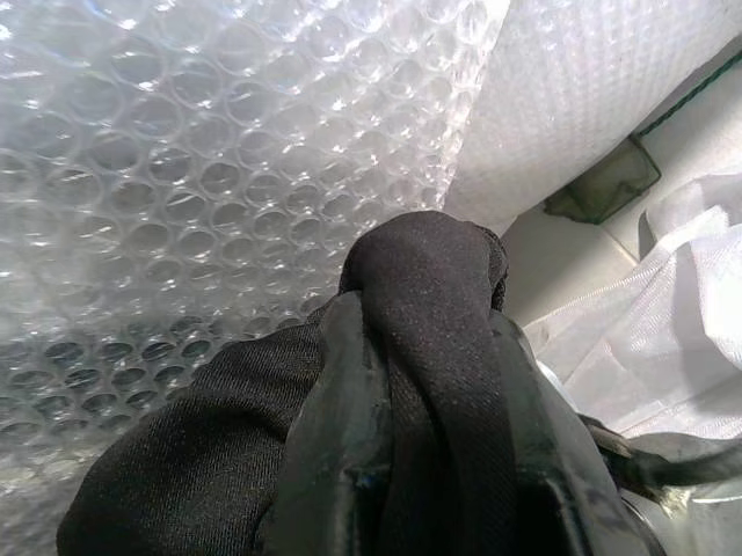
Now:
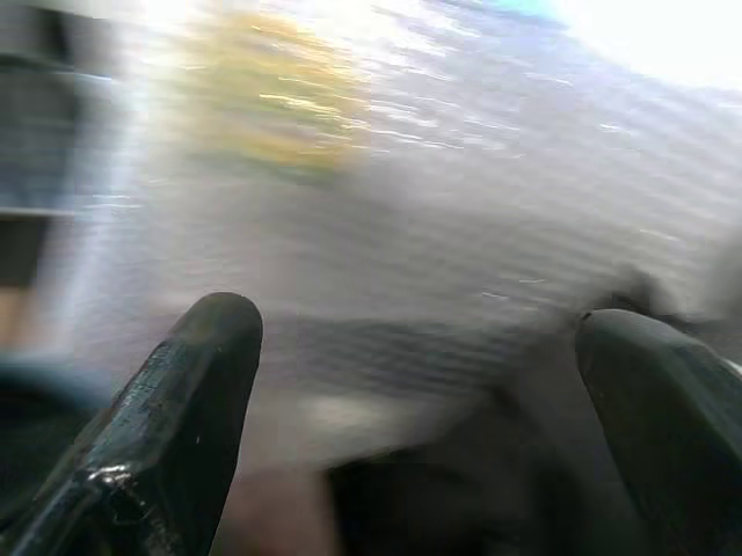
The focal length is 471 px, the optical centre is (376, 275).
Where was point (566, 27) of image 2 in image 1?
out of view
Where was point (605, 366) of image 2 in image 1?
on the gripper
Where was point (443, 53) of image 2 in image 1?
out of view
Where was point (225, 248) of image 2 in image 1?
out of view
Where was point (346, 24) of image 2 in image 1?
out of view
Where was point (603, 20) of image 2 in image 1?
out of view
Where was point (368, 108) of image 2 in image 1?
out of view
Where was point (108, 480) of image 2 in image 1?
on the gripper
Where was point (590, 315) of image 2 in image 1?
on the gripper
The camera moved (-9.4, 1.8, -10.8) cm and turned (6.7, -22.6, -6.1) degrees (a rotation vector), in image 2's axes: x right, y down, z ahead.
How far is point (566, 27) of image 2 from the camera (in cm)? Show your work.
In image 1: out of view, so can't triangulate
Estimated depth ≈ 18.0 cm
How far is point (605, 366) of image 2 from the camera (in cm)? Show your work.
In image 1: it moves with the camera, so can't triangulate
Estimated depth ≈ 9.2 cm
